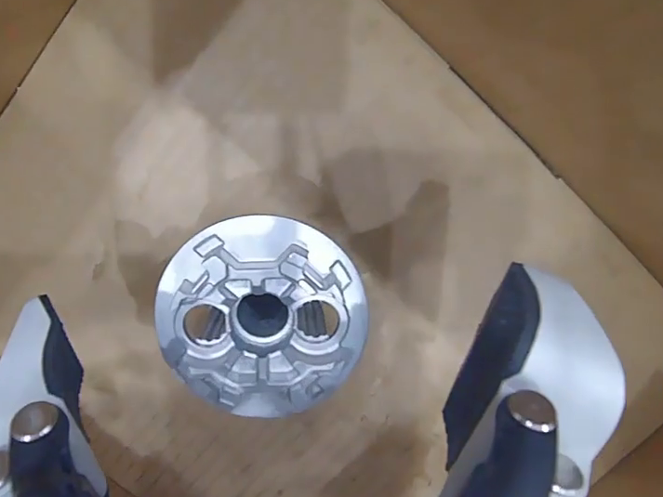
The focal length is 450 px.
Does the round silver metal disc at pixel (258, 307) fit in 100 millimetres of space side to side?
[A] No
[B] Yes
[B] Yes
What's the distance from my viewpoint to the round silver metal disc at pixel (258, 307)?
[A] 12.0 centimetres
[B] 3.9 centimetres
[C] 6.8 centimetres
[A] 12.0 centimetres
